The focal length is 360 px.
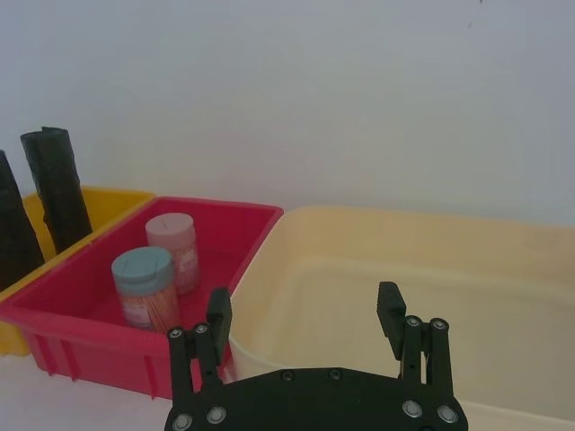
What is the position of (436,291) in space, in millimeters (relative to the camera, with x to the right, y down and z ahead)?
(171, 88, 408)

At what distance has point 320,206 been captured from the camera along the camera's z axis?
0.436 metres

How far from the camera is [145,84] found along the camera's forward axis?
534 millimetres

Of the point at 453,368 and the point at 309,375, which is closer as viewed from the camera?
the point at 309,375

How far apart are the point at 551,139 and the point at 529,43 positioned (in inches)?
4.83

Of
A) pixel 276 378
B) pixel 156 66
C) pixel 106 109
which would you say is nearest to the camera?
pixel 276 378

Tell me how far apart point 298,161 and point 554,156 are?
0.338 m

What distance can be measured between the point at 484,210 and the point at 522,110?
0.139m

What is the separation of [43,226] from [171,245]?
0.267m

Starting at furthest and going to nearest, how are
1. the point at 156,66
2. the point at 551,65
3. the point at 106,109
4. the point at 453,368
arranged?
the point at 106,109, the point at 156,66, the point at 551,65, the point at 453,368

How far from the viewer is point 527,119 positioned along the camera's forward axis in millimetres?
444

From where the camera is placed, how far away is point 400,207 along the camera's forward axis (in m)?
0.524

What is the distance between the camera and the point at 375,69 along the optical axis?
1.505 feet

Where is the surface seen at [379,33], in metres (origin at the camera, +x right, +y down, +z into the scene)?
(0.115, -0.227, 0.441)

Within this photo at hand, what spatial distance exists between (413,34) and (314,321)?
364 millimetres

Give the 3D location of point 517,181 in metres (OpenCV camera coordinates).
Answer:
(0.311, -0.045, 0.476)

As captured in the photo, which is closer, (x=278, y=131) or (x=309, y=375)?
(x=309, y=375)

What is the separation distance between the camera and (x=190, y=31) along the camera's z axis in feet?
1.603

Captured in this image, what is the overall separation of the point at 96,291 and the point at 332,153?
34.8 cm

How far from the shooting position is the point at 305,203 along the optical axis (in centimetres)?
55.6

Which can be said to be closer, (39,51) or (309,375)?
(309,375)

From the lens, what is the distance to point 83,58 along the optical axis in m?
0.538

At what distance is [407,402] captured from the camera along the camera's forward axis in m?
0.102
